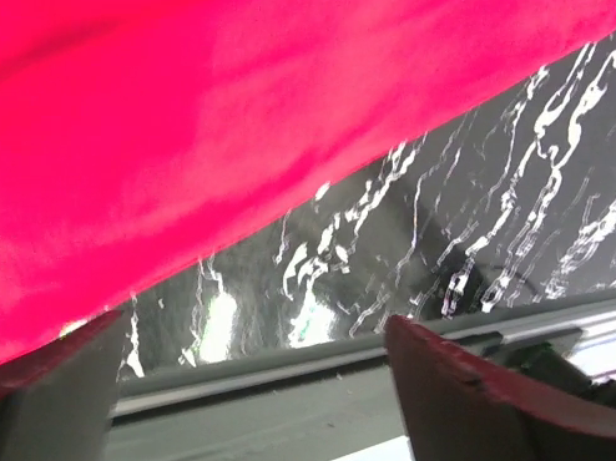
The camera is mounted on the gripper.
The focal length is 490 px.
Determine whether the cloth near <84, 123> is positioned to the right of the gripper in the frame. No
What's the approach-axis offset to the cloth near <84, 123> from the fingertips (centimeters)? 8.4 centimeters
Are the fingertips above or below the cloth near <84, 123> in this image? Below
